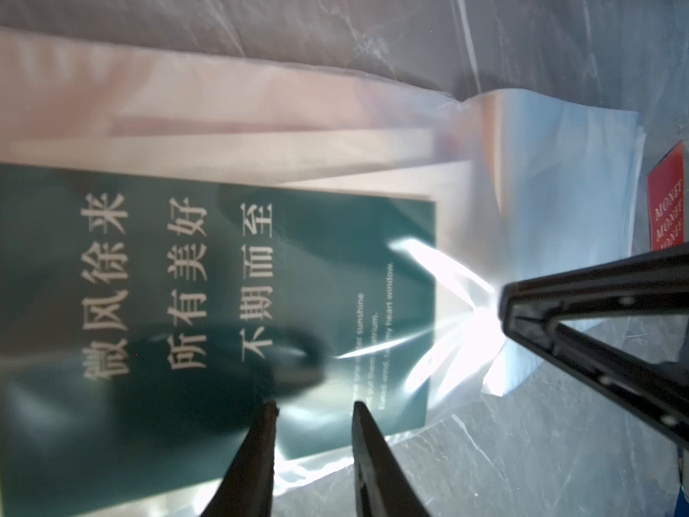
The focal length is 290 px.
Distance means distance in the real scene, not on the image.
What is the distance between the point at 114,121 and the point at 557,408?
337mm

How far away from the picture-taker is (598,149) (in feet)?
0.713

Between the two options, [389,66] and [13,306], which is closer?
[13,306]

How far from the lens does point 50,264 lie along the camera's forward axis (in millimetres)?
71

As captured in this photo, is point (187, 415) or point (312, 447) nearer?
point (187, 415)

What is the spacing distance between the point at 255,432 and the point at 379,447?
33mm

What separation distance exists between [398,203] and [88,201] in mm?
106

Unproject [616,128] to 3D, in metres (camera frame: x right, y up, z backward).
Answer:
(0.197, 0.089, -0.231)

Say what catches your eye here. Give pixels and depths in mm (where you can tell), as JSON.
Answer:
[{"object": "dark green rectangular card", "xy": [180, 291], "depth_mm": 87}, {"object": "sleeve", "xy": [460, 286]}]

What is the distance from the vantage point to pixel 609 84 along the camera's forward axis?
0.242 m

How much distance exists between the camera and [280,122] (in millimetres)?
102

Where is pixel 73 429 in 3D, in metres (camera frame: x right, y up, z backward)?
(-0.078, -0.046, -0.077)

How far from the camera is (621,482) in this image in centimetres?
36.1

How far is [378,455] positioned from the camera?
0.072 metres

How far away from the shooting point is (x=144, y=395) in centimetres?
8.4

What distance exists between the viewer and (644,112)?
0.926 ft

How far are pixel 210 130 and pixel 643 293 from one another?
14.5 centimetres

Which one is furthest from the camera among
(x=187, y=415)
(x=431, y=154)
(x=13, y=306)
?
(x=431, y=154)
